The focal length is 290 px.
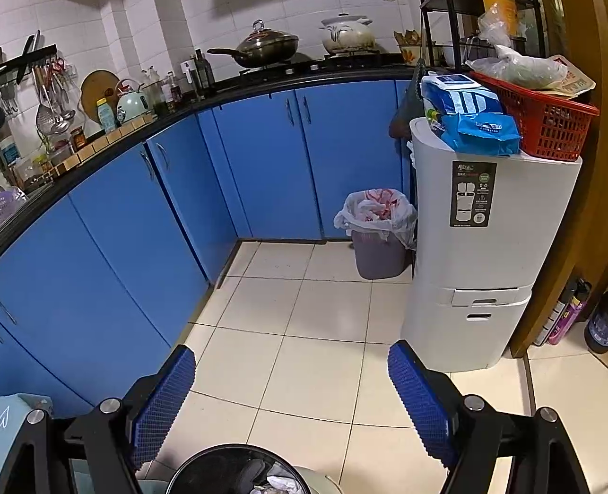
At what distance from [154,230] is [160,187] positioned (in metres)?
0.160

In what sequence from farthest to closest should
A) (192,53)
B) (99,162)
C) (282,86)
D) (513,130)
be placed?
(192,53)
(282,86)
(99,162)
(513,130)

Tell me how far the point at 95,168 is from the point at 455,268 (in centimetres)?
97.3

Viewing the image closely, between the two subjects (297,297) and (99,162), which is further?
(297,297)

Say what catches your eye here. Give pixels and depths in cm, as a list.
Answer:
- white cabinet (481, 278): 55.3 cm

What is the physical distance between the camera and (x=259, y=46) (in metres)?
1.066

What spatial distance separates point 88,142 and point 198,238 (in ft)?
2.449

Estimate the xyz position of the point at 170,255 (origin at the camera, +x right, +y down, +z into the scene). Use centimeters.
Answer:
(-50.0, 2.8, 101.6)

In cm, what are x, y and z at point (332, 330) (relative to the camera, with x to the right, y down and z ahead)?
(10.5, 30.0, 101.6)

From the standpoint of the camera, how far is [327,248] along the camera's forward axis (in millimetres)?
1397

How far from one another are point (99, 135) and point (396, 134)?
1351mm

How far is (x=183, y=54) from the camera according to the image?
1279 millimetres

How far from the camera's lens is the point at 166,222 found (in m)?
0.993

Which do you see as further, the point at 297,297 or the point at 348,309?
the point at 297,297

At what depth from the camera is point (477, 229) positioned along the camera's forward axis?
48.1 centimetres

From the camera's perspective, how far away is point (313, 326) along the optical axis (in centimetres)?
104.2

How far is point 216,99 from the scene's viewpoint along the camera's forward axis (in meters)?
1.069

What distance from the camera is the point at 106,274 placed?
720 millimetres
